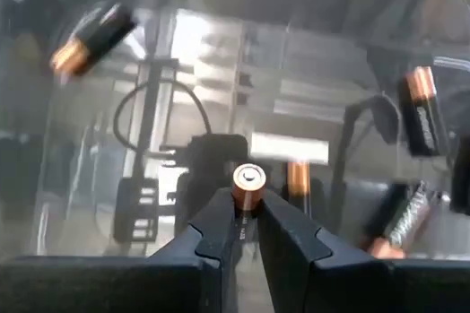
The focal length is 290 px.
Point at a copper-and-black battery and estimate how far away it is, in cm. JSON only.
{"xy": [428, 142], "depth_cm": 13.7}
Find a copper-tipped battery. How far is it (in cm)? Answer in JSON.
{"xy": [248, 174], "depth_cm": 9.7}
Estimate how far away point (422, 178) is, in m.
0.138
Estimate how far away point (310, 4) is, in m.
0.138
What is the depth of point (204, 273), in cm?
4.0
